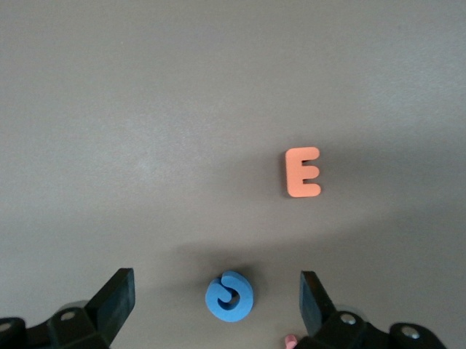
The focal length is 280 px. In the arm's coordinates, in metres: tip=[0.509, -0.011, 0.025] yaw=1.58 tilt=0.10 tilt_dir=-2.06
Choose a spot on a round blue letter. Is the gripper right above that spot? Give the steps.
Round blue letter: at (229, 295)
Spot straight below the gripper: (224, 264)
Error right in the image ≈ 0.004 m
Error up in the image ≈ -0.019 m
Image right, in the arm's axes = (cos(yaw), sin(yaw)) = (cos(1.58), sin(1.58)) = (-0.009, 1.000)
Image up, in the arm's axes = (-sin(yaw), cos(yaw)) = (-1.000, -0.009)
Move = error right × image right + error up × image up = 0.004 × (-0.009, 1.000) + (-0.019) × (-1.000, -0.009) = (0.019, 0.004) m
Target = tip + move = (0.509, -0.011) + (0.019, 0.004) = (0.528, -0.007) m
Length of the move = √(0.019² + 0.004²) = 0.019 m
Lined up (within 0.02 m)? 0.019 < 0.02, so yes
